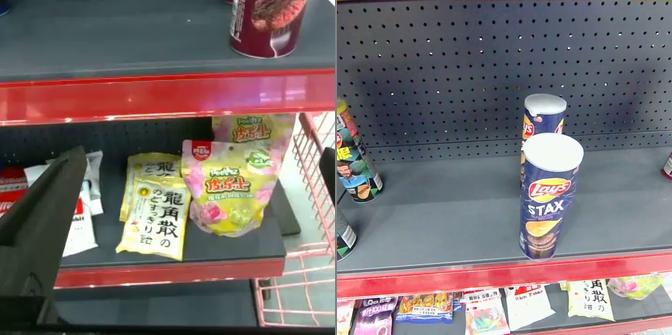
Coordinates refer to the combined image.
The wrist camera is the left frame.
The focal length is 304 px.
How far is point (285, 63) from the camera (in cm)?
27.8
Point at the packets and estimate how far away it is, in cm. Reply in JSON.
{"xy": [153, 214], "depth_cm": 64.1}
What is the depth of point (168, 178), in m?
0.693
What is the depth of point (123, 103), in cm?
28.2
